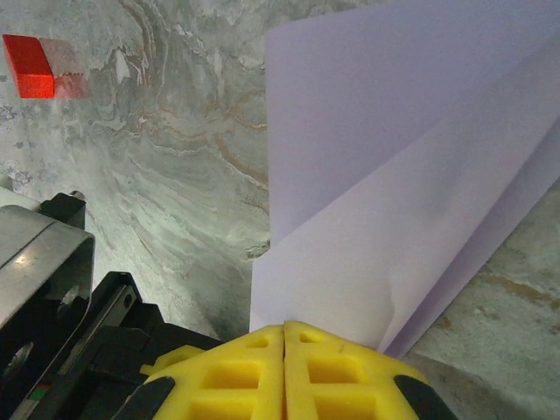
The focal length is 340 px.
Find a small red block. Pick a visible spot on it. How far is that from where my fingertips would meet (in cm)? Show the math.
Where the fingertips would meet: at (285, 339), depth: about 9.3 cm
Small red block: at (31, 73), depth: about 32.9 cm
Forward = object depth - fingertip depth = 32.9 - 9.3 = 23.6 cm
Right of the fingertips: about -24.4 cm
Down from the fingertips: about -16.8 cm
Total distance = sqrt(forward^2 + right^2 + down^2) = sqrt(23.6^2 + (-24.4)^2 + (-16.8)^2) = 37.9 cm
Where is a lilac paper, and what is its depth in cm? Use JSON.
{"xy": [362, 79], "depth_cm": 8.5}
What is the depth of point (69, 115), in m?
0.322
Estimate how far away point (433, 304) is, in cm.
8.1
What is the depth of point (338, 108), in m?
0.092
